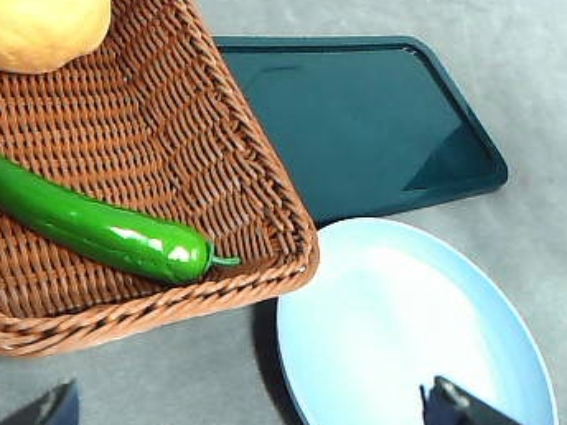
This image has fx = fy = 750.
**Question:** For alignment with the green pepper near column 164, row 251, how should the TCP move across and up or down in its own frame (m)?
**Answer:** left by 0.045, down by 0.057

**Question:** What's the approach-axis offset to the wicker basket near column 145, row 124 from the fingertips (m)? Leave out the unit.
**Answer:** 0.343

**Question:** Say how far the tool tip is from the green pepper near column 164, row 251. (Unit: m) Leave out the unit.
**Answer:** 0.242

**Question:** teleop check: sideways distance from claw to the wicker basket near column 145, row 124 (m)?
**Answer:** left by 0.067

